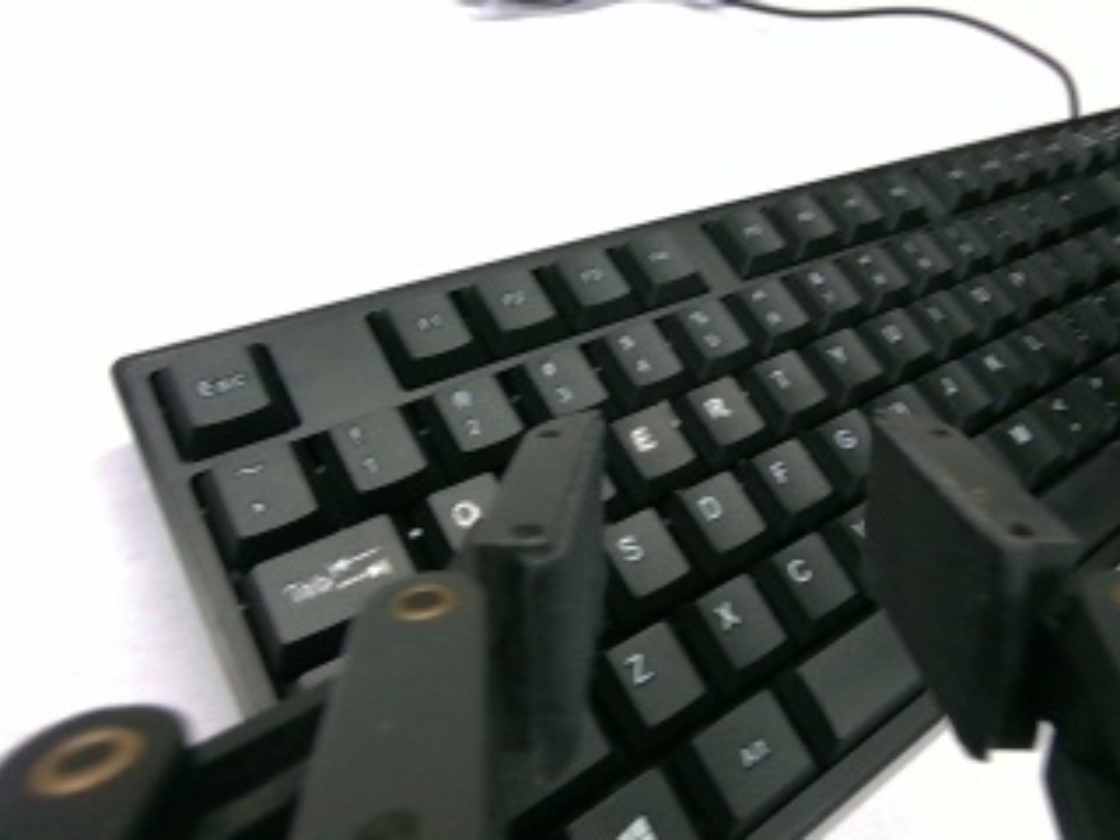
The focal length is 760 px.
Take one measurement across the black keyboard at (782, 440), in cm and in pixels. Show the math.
True span ≈ 13.1 cm
Opposite edges: (723, 207), (867, 774)
Apparent span = √((867 − 723)² + (774 − 207)²) = 585 px
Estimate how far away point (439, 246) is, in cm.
18.9
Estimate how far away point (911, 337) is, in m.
0.189
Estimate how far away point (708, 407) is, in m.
0.159
